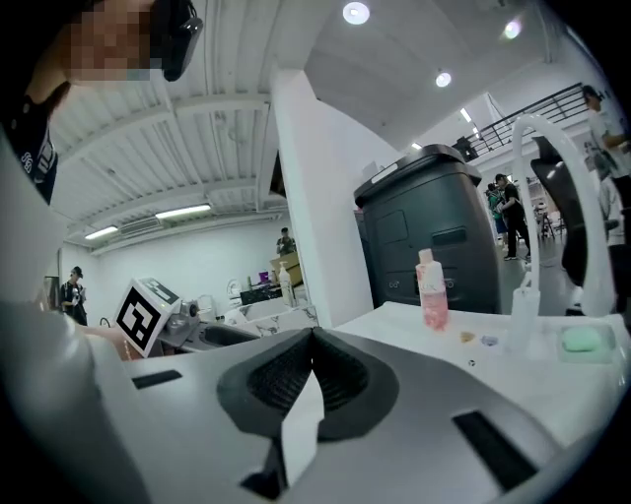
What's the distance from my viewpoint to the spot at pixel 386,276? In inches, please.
Depth: 25.9 inches.
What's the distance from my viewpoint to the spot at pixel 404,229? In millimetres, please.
Roughly 545 millimetres from the viewpoint.
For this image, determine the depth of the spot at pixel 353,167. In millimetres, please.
1960 millimetres.
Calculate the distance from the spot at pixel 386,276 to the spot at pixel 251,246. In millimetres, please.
That's roughly 3921 millimetres.
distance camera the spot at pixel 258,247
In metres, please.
I'd say 4.029 metres.
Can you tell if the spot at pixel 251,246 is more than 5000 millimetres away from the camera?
No.
